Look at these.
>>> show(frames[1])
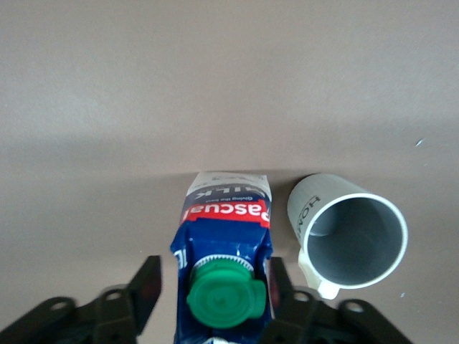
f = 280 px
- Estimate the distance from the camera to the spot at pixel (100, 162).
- ~309 mm
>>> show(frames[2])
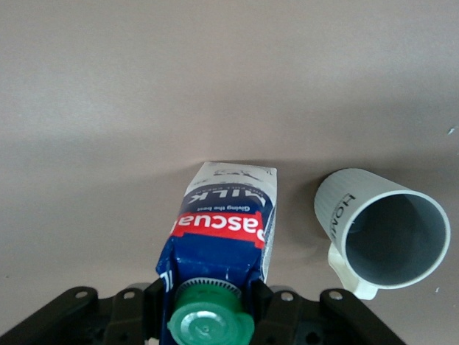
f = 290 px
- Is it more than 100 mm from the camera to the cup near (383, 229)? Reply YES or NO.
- YES
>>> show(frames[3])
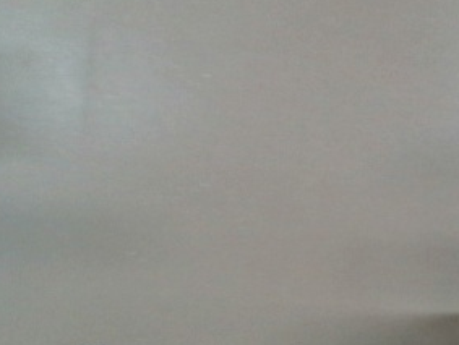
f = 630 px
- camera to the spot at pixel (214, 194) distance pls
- ~464 mm
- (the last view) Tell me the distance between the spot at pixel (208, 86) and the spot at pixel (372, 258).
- ~173 mm
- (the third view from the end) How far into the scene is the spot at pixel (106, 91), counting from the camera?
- ~294 mm
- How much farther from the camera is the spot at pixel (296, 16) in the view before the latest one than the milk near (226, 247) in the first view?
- 141 mm
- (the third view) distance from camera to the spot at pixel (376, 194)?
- ~450 mm
